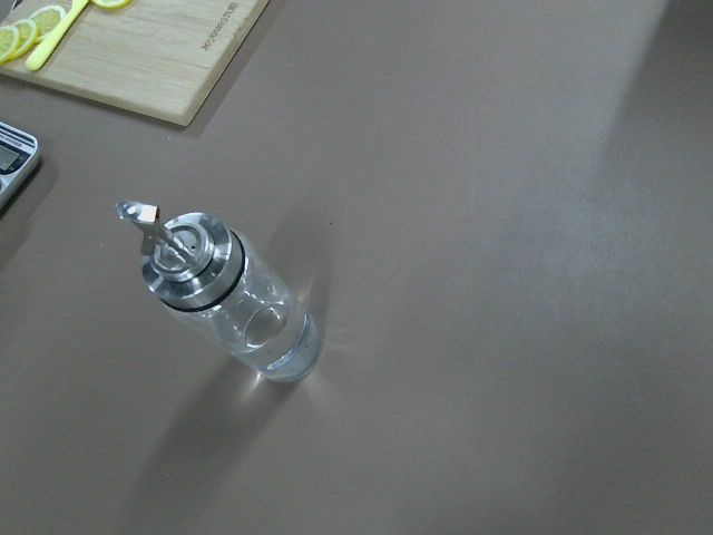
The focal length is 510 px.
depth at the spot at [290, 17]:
569 millimetres
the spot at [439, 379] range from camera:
381 millimetres
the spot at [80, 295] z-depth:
472 millimetres
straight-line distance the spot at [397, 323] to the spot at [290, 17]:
375 millimetres
